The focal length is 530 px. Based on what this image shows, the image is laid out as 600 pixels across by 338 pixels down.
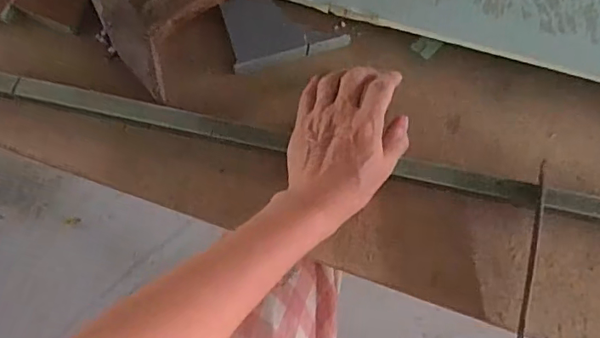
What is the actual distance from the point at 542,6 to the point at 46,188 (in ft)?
3.05

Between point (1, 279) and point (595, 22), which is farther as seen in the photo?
point (1, 279)

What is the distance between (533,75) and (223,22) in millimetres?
284

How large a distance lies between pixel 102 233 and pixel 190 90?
0.62 metres

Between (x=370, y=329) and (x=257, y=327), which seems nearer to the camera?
(x=257, y=327)

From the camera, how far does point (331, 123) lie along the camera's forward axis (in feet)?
1.34

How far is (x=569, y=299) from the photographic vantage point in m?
0.42

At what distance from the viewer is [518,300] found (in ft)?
1.36

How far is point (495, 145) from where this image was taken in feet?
1.50

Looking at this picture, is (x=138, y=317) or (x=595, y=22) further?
(x=595, y=22)

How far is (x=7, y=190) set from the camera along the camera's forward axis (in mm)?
1031

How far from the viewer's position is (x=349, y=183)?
393 millimetres

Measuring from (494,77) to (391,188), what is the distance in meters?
0.14

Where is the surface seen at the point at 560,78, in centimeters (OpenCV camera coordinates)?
(23.2, -8.0, 46.8)

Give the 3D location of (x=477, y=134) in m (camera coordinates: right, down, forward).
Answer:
(0.155, -0.030, 0.460)

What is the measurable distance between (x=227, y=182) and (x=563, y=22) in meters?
0.33

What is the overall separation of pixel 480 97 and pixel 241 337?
291 millimetres

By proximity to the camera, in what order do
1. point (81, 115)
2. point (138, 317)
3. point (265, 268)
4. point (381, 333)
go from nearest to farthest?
point (138, 317) < point (265, 268) < point (81, 115) < point (381, 333)

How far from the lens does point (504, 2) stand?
47.8 centimetres

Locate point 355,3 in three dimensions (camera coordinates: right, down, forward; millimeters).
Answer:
(52, -153, 486)

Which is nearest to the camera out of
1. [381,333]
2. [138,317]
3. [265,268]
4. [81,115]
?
[138,317]

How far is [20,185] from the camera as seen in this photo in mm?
1034

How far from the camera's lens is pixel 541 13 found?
0.47 metres
